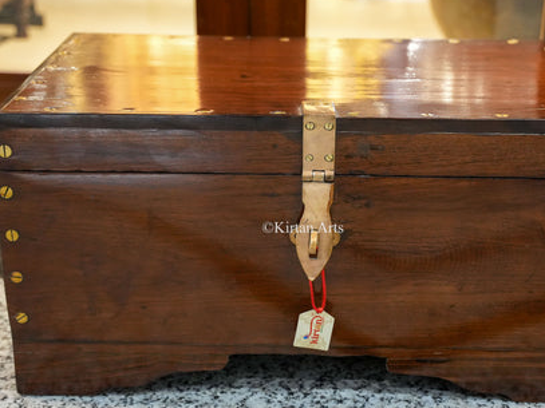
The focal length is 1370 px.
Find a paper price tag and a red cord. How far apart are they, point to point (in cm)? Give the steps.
Paper price tag: pixel (314, 331), depth ≈ 109.5 cm
Red cord: pixel (314, 294), depth ≈ 109.0 cm
Difference across the image ≈ 2.9 cm
Depth difference = 109.5 − 109.0 = 0.5 cm
Distance = √(difference across the image² + depth difference²) = √(2.9² + 0.5²) = 2.9 cm
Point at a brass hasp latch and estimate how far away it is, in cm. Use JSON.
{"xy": [316, 189], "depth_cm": 105.1}
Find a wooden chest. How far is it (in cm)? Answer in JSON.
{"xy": [228, 185], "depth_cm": 105.9}
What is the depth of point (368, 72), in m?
1.163
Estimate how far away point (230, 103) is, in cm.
106.8
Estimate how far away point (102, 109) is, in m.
1.044
